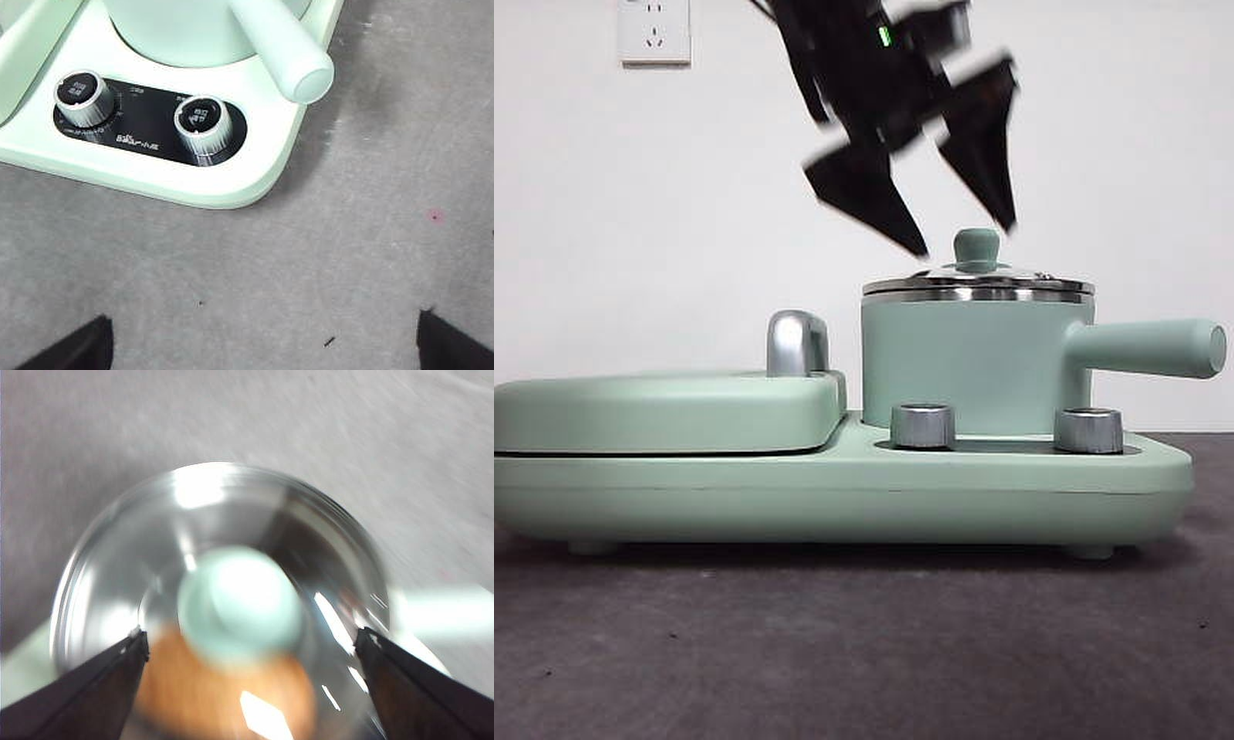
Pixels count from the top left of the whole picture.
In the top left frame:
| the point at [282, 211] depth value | 15 in. |
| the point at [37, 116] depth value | 15 in. |
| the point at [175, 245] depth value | 15 in. |
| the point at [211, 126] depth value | 13 in. |
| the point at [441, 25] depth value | 17 in. |
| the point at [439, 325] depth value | 4 in. |
